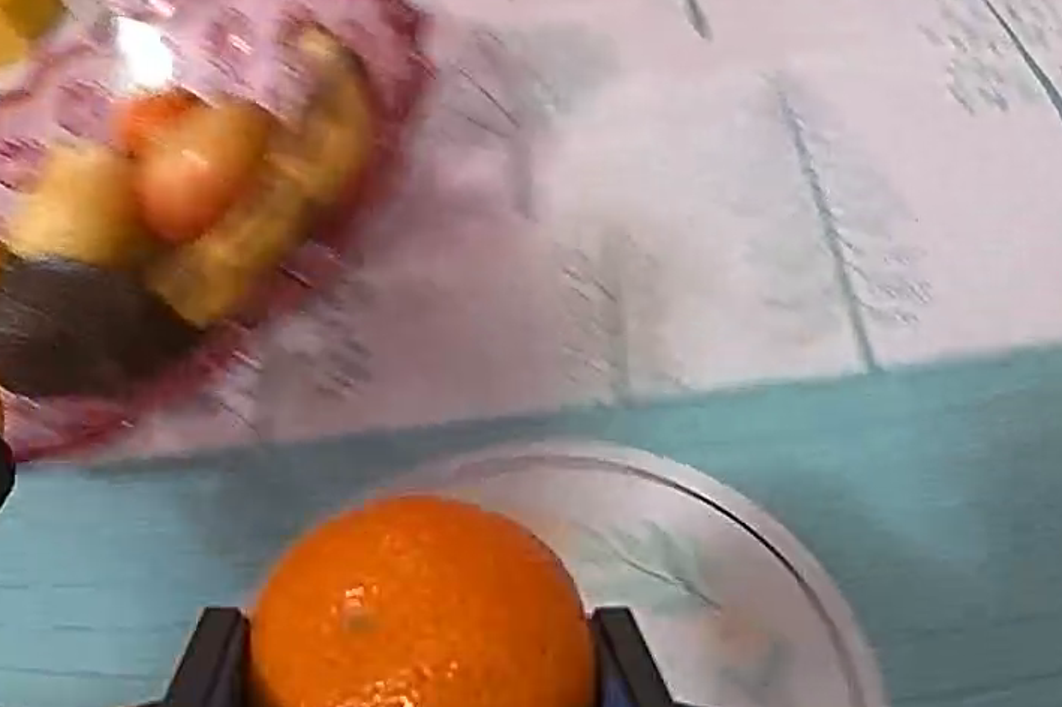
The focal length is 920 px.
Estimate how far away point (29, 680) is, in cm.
30.0
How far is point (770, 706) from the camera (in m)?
0.217
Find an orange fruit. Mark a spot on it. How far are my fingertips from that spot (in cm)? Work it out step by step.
Where the fingertips would meet: pixel (423, 642), depth: about 12.9 cm
Orange fruit: pixel (424, 655), depth: about 9.9 cm
Ahead = object depth - fingertip depth = 9.9 - 12.9 = -3.0 cm
Right of the fingertips: about 0.0 cm
Down from the fingertips: about -0.7 cm
Straight-line distance = sqrt(ahead^2 + right^2 + down^2) = sqrt((-3.0)^2 + 0.0^2 + (-0.7)^2) = 3.1 cm
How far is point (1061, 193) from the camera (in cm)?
26.3
